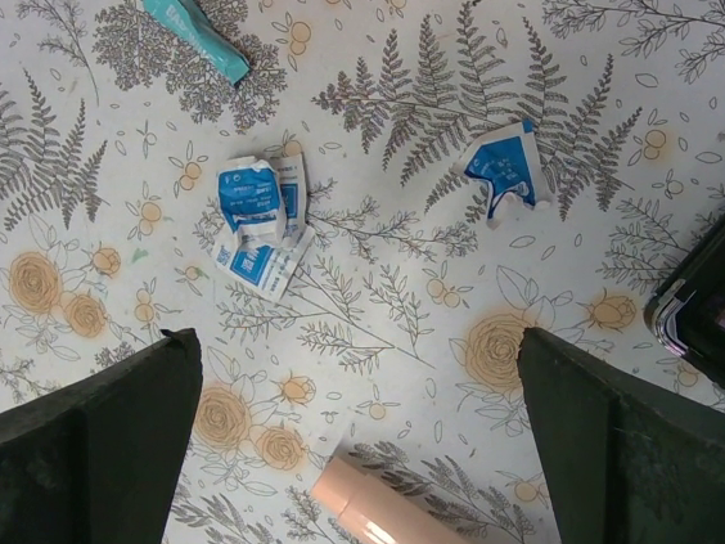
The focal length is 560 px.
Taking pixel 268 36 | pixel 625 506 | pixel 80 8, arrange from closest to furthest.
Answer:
pixel 625 506 < pixel 268 36 < pixel 80 8

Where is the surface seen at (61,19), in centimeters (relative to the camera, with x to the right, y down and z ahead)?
(-17.5, -14.6, 31.9)

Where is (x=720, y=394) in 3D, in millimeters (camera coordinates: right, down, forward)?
(173, 59, 266)

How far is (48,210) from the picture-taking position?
341mm

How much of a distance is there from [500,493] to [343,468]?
8.6cm

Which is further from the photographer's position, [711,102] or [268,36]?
[268,36]

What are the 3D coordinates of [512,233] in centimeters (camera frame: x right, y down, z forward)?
(7.5, -1.9, 27.8)

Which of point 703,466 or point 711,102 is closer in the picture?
point 703,466

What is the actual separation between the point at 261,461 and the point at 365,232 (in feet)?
0.50

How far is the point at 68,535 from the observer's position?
83mm

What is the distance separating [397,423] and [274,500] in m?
0.09

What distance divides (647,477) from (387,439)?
239mm

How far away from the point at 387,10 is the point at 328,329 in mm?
169

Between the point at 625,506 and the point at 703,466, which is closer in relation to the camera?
the point at 703,466

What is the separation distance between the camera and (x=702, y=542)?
0.07m

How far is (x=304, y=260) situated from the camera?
1.005 ft

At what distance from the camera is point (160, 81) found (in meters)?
0.31

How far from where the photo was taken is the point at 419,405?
30.3 centimetres

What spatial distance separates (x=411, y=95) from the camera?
280mm

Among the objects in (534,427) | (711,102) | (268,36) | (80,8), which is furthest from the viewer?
(80,8)

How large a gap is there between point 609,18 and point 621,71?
0.080ft

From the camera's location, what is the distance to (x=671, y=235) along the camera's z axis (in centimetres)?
26.1

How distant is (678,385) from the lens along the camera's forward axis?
10.63 inches
